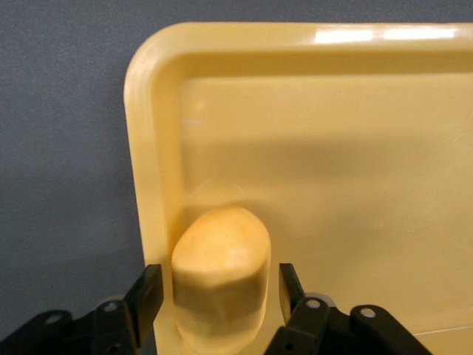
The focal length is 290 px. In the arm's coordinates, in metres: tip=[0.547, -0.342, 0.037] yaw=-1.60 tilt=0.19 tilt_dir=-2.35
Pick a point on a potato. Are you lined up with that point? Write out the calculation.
Potato: at (221, 285)
Spot straight below the gripper: (220, 289)
Offset right in the picture ~ 0.000 m
Offset up in the picture ~ 0.013 m
Picture right, in the arm's axes = (cos(yaw), sin(yaw)) = (cos(-1.60), sin(-1.60)) = (-0.029, -1.000)
Picture up, in the arm's axes = (-sin(yaw), cos(yaw)) = (1.000, -0.029)
Move = offset right * picture right + offset up * picture up = 0.000 * (-0.029, -1.000) + 0.013 * (1.000, -0.029) = (0.013, 0.000) m
Target = tip + move = (0.547, -0.342) + (0.013, 0.000) = (0.560, -0.342) m
Length of the move = sqrt(0.013**2 + 0.000**2) = 0.013 m
Lined up (within 0.02 m)? 0.013 < 0.02, so yes
